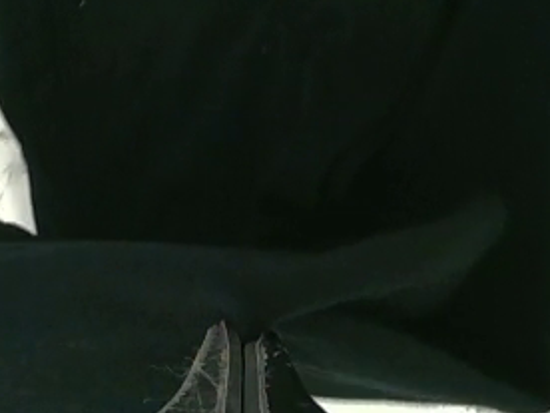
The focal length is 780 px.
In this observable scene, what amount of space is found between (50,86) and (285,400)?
35.3 centimetres

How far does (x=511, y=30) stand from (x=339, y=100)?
7.4 centimetres

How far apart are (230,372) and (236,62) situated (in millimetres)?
251

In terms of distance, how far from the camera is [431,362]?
0.958 feet

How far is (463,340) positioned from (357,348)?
0.158 feet

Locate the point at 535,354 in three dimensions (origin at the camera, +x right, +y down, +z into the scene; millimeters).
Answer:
(98, 56, 295)

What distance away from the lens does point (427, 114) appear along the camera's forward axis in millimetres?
305

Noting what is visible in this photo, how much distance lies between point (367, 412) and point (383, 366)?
0.07m

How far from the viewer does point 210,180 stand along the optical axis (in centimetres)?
36.9

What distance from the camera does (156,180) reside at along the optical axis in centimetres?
38.8

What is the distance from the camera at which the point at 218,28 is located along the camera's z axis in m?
0.35

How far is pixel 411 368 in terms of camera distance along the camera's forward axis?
0.29 m

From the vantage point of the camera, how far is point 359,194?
32.5 centimetres

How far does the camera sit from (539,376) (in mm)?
295

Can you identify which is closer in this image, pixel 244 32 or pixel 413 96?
pixel 413 96

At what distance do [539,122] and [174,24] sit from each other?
174 mm

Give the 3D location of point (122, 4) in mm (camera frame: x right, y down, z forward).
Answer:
(-75, -98, 383)

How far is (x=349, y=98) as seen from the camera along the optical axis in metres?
0.32

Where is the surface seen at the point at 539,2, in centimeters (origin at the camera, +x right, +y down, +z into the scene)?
(9.3, -7.1, 27.8)
